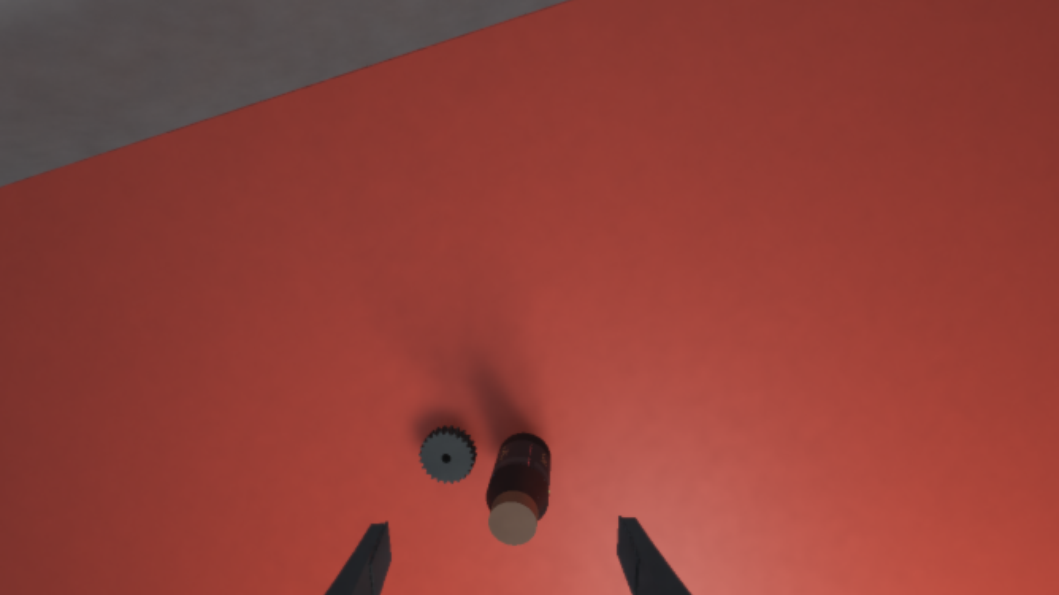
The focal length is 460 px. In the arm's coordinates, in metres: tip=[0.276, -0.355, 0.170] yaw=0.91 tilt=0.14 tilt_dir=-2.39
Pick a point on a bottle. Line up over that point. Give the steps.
Bottle: pixel (519, 489)
Going straight down, the gripper lands at: (536, 376)
Gap right in the picture ≈ -0.007 m
Gap up in the picture ≈ -0.052 m
Picture right, in the arm's axes = (cos(yaw), sin(yaw)) = (cos(0.91), sin(0.91)) = (0.614, 0.790)
Picture up, in the arm's axes = (-sin(yaw), cos(yaw)) = (-0.790, 0.614)
Move = gap right × picture right + gap up × picture up = -0.007 × (0.614, 0.790) + (-0.052) × (-0.790, 0.614) = (0.037, -0.037) m
Goal = tip + move = (0.276, -0.355) + (0.037, -0.037) = (0.313, -0.392) m
Length of the move = √(0.037² + (-0.037)²) = 0.052 m
Lined up to begin with (within 0.02 m)? 0.052 ≥ 0.02, so no
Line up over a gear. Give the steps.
Gear: pixel (447, 454)
Going straight down, the gripper lands at: (536, 376)
Gap right in the picture ≈ -0.073 m
Gap up in the picture ≈ -0.067 m
Picture right, in the arm's axes = (cos(yaw), sin(yaw)) = (cos(0.91), sin(0.91)) = (0.614, 0.790)
Picture up, in the arm's axes = (-sin(yaw), cos(yaw)) = (-0.790, 0.614)
Move = gap right × picture right + gap up × picture up = -0.073 × (0.614, 0.790) + (-0.067) × (-0.790, 0.614) = (0.008, -0.099) m
Goal = tip + move = (0.276, -0.355) + (0.008, -0.099) = (0.284, -0.454) m
Length of the move = √(0.008² + (-0.099)²) = 0.099 m
Lined up to begin with (within 0.02 m)? 0.099 ≥ 0.02, so no
